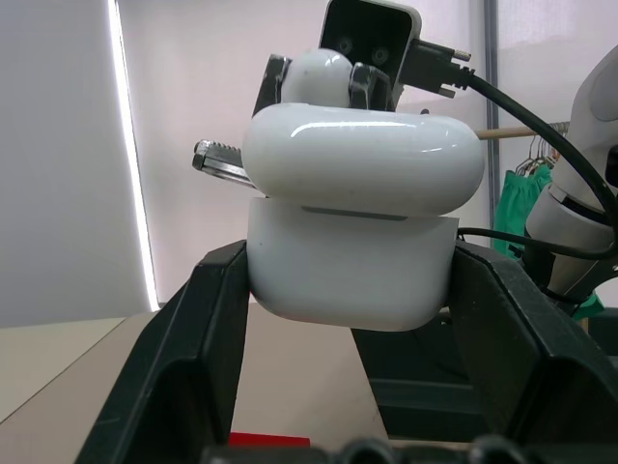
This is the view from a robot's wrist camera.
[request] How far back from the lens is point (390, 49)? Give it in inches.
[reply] 7.1 in.
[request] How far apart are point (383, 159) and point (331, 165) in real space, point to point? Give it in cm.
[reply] 1.0 cm.
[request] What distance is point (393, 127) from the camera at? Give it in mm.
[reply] 74 mm.
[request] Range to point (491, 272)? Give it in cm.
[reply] 7.7 cm.
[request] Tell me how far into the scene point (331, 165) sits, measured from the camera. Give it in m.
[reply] 0.075 m.
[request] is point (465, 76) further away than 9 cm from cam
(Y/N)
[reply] Y.
